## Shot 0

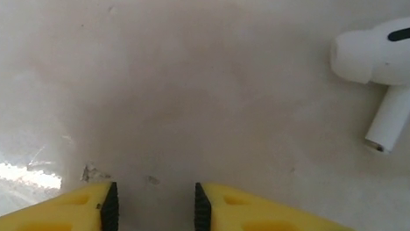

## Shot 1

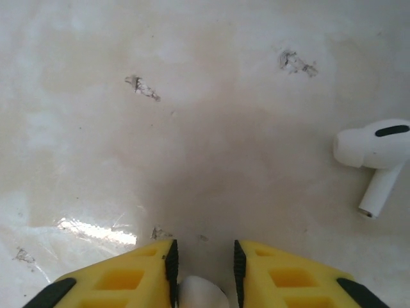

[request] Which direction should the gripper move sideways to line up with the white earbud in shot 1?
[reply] Right
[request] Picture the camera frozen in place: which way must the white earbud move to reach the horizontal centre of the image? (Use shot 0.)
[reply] Left
